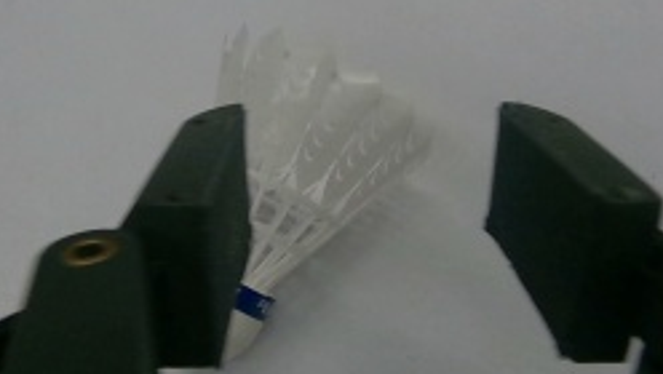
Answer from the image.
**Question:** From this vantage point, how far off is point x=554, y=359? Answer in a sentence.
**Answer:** It's about 0.157 meters away.

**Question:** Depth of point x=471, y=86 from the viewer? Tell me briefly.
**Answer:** Looks like 0.204 meters.

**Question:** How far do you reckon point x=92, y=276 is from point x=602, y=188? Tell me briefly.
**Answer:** About 0.066 meters, straight-line.

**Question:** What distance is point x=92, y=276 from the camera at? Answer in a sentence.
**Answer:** The camera is 0.068 meters from point x=92, y=276.

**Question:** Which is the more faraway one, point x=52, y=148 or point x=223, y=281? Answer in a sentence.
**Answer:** Point x=52, y=148 is more distant.

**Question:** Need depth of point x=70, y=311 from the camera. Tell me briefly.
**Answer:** About 0.062 meters.

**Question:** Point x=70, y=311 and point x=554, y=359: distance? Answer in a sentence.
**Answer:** I get 0.133 meters.

